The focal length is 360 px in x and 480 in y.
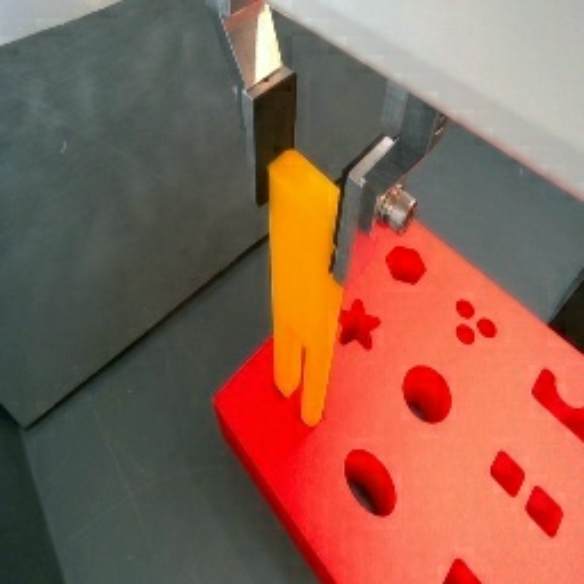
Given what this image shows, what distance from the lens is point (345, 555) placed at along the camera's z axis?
0.706 ft

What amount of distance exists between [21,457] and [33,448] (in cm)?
1.0

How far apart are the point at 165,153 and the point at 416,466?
290 millimetres

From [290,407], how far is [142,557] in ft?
0.45

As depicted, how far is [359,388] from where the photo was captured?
0.27 metres

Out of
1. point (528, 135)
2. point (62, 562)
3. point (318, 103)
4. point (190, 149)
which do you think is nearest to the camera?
point (528, 135)

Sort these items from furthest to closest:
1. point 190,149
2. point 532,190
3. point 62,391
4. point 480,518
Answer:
point 532,190, point 190,149, point 62,391, point 480,518

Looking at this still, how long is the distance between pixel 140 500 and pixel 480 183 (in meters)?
0.46

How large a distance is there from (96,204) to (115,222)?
18 millimetres

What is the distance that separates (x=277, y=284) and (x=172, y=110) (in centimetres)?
22.1

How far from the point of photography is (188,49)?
33.7 cm

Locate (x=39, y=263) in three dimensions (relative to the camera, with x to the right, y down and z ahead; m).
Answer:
(-0.201, -0.019, 0.290)

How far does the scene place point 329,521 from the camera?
22.4 cm

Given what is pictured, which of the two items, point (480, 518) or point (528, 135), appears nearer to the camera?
point (528, 135)

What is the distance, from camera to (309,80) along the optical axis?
0.40m

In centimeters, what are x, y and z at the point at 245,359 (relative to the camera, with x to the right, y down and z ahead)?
(-3.7, 4.5, 33.5)

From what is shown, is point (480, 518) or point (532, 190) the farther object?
point (532, 190)

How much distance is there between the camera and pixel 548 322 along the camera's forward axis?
353 millimetres

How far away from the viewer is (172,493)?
0.28 m

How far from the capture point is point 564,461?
24.1 centimetres

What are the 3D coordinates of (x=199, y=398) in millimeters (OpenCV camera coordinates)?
(-76, 69, 317)

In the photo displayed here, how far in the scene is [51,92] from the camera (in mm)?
284

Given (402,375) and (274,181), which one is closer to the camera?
(274,181)
